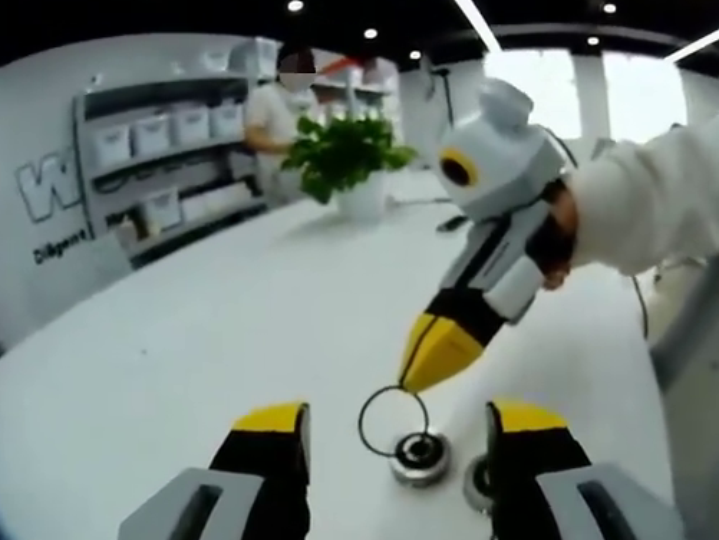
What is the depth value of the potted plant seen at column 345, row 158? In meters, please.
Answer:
0.73m
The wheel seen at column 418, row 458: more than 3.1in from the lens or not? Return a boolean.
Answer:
True
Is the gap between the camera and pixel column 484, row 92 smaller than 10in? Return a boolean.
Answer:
True
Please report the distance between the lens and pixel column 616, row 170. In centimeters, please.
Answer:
14cm
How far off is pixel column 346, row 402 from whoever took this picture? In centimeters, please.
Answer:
25cm
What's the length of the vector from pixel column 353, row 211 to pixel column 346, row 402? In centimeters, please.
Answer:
63cm
